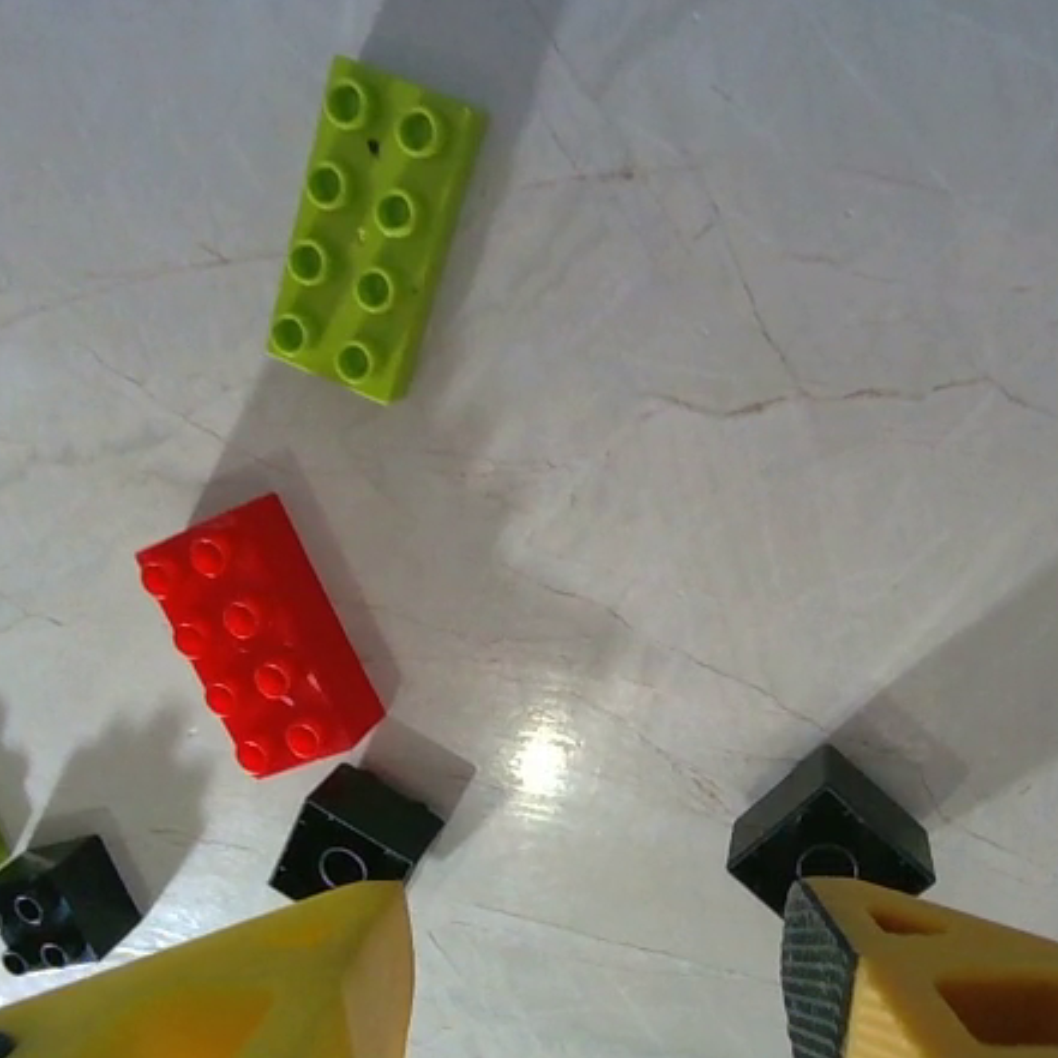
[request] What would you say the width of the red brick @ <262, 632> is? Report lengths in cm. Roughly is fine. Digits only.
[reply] 4
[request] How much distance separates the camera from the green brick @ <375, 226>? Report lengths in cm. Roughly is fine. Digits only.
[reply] 20
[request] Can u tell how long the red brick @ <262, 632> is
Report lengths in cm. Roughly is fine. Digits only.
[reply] 6
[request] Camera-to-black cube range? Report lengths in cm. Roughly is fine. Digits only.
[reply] 20
